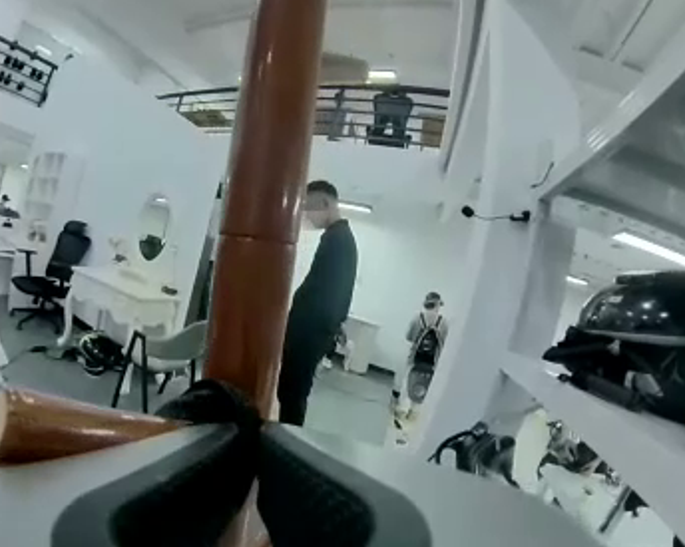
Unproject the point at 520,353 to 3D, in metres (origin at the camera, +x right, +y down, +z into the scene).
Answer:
(0.454, 0.193, 0.737)

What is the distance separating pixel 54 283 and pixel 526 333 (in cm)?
360.1

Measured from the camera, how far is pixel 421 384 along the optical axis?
383.2 centimetres

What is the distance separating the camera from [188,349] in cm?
165.8

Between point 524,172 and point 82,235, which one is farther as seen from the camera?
point 82,235

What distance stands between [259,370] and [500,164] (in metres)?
0.947

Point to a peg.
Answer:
(68, 424)

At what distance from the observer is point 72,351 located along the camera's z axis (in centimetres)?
189.2

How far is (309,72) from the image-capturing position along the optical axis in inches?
4.27

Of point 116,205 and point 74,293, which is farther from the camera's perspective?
point 116,205

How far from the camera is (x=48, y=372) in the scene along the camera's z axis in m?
1.562

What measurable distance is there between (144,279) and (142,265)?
24.9 cm

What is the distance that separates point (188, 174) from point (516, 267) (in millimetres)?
2480

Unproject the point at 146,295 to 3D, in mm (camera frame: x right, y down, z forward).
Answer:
(-1405, 163, 1864)

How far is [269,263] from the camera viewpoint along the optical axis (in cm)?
10.9

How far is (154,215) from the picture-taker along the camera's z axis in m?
2.298

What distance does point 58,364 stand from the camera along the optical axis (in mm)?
1699

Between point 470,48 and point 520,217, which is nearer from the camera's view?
point 520,217
